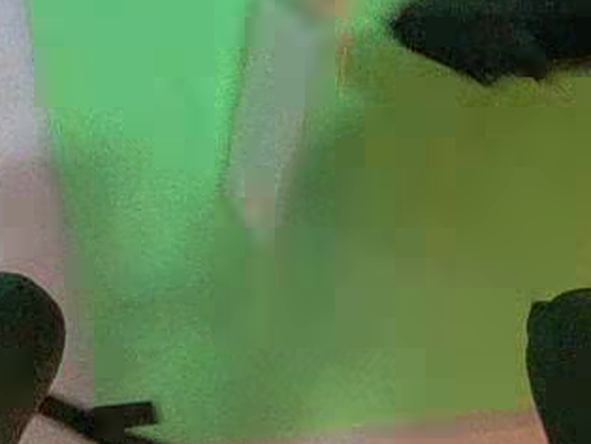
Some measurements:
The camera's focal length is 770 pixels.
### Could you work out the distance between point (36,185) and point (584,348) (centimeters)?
My estimate is 25.0 centimeters.

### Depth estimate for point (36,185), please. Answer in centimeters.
Estimated at 29.7 centimeters.

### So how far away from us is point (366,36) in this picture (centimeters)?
Approximately 28.9 centimeters.

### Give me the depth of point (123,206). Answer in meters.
Roughly 0.307 meters.

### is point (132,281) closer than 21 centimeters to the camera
no

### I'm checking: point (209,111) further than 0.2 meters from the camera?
yes

